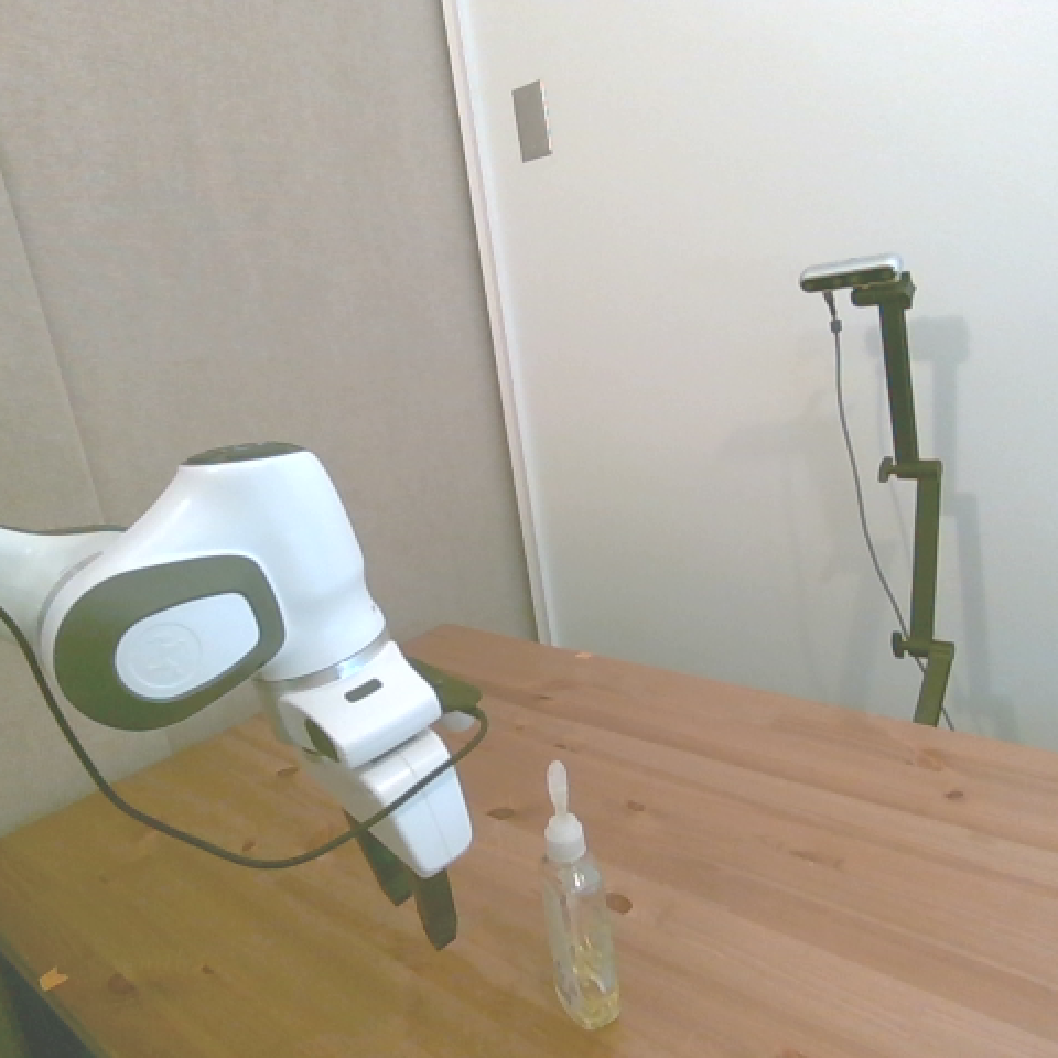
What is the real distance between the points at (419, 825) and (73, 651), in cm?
20.2
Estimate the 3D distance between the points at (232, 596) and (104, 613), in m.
0.059
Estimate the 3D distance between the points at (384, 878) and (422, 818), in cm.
17.6
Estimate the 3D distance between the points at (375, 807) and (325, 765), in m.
0.081
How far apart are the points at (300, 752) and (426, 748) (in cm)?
17.9
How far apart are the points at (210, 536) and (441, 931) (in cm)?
30.3
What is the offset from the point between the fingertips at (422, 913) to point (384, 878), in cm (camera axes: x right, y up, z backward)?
-3.1, 1.7, -1.9
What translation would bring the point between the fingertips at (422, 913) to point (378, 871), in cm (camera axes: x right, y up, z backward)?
-3.5, 2.4, -1.5
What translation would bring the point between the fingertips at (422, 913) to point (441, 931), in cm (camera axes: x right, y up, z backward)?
2.0, 0.7, 4.1
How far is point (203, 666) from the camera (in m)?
0.446
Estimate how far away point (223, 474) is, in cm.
47.0
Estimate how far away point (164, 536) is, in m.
0.454
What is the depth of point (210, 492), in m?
0.467
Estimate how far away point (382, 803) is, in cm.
48.1
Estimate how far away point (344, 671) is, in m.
0.511
